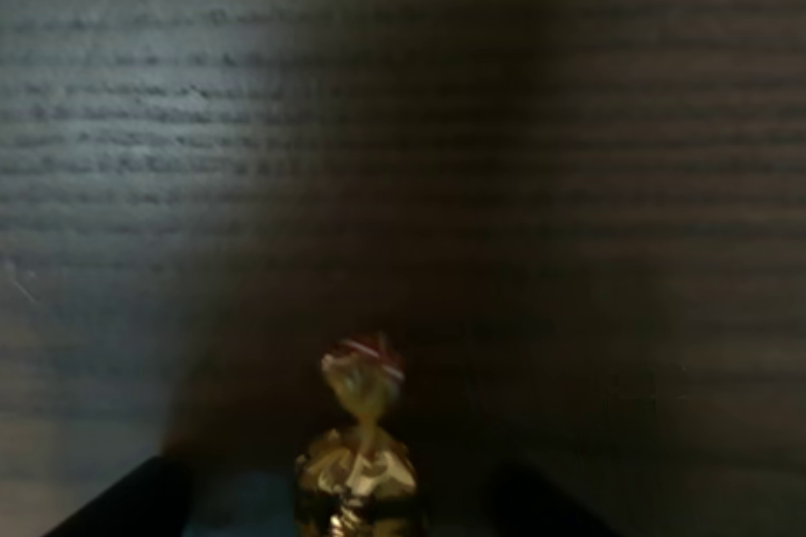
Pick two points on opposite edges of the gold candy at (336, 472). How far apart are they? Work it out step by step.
Physical span ≈ 1.7 cm
Edge pixels: (295, 479), (409, 461)
Apparent span = √((409 − 295)² + (479 − 461)²) = 115 px
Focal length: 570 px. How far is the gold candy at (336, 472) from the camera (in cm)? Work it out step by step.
Depth = focal length × physical span / apparent span = 570 × 1.7 / 115 = 8.4 cm
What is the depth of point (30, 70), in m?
0.080
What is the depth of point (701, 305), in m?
0.089
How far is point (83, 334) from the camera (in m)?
0.090
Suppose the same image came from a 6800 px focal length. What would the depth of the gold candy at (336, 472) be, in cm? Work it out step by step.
Depth = focal length × physical span / apparent span = 6800 × 1.7 / 115 = 100.5 cm
